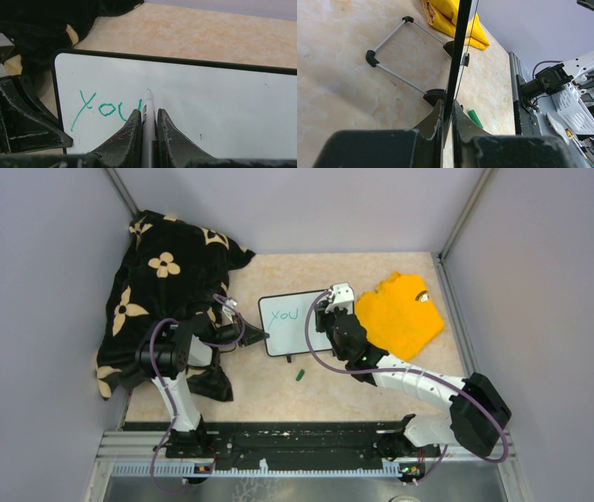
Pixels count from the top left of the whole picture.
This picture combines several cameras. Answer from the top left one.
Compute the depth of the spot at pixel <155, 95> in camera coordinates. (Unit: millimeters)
245 mm.

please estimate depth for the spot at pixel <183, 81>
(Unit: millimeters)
230 mm.

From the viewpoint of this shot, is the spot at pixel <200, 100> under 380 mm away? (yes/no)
Yes.

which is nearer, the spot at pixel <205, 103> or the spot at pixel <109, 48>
The spot at pixel <205, 103>.

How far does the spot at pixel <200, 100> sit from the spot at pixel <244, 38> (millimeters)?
326 mm.

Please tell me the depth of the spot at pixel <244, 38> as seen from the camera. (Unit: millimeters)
484 mm.

